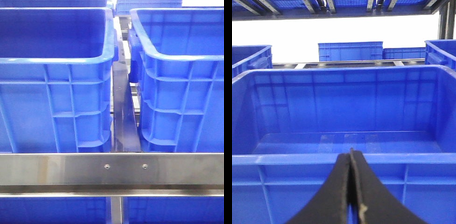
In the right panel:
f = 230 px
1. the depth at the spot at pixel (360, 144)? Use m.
0.51 metres
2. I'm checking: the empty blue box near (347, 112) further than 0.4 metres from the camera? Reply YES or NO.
YES
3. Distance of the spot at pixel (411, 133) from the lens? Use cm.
55 centimetres
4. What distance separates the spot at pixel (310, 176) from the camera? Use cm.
23 centimetres
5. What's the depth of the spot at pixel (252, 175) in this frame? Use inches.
9 inches
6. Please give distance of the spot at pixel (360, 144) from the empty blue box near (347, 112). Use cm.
8 centimetres
